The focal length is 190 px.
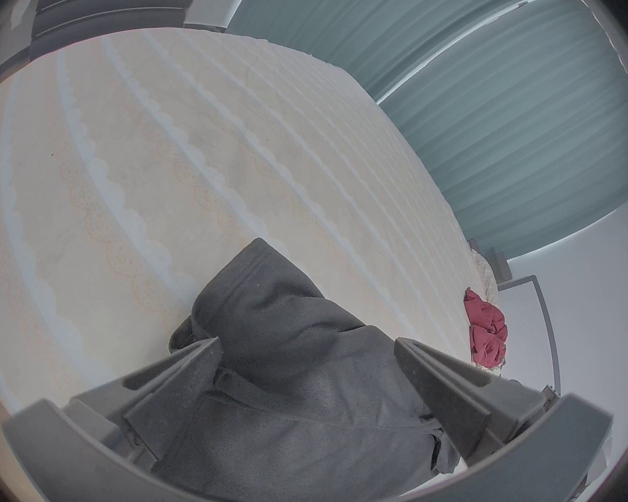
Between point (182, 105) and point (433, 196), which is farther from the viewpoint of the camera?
point (433, 196)

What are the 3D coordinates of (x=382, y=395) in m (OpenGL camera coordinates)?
(0.068, -0.143, -0.154)

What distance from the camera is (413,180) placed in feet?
2.02

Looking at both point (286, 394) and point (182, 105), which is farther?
point (182, 105)

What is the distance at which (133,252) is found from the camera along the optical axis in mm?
91

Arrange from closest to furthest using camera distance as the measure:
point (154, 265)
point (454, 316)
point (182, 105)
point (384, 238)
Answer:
1. point (154, 265)
2. point (182, 105)
3. point (384, 238)
4. point (454, 316)

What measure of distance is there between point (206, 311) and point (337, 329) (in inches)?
4.16

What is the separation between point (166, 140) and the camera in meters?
0.12

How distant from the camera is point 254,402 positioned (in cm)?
9.9

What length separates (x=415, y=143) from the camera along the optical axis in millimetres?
1190

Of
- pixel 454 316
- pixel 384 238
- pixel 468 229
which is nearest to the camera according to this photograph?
pixel 384 238

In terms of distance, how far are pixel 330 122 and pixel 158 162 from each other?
33.6 centimetres

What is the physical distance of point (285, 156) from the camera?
0.21 m

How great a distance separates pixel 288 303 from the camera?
0.464 ft

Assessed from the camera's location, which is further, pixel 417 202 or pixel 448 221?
pixel 448 221

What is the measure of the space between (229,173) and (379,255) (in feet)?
0.72

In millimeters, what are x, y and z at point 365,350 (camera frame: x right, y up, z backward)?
(49, -94, -164)

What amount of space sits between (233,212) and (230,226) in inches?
0.53

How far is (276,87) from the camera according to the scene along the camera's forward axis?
0.27 metres

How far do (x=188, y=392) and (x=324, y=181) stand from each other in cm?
25.0

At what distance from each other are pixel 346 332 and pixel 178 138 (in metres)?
0.23

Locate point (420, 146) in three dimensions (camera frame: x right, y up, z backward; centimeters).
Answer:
(79.0, 77.3, -118.9)

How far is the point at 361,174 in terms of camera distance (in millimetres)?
329
